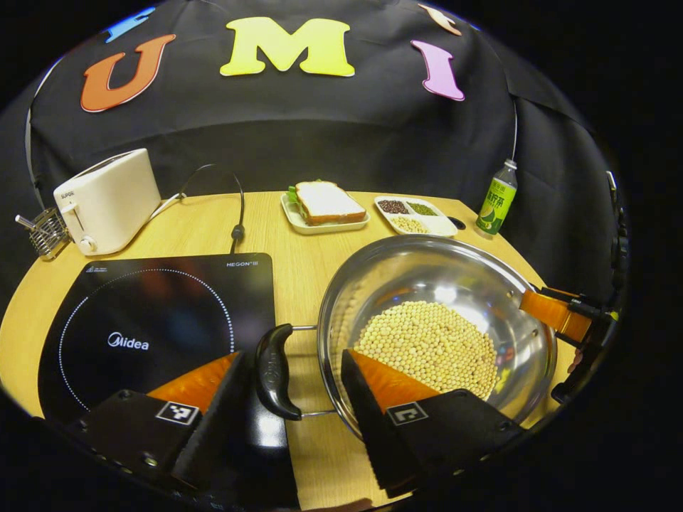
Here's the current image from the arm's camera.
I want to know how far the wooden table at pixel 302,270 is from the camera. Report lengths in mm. about 276 mm
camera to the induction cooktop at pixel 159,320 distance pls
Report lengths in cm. about 14.2 cm
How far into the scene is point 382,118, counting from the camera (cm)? about 49.9 cm
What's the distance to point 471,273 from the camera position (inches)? about 9.5 in
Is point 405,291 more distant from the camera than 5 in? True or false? true
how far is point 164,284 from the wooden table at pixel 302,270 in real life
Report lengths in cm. about 16.2 cm
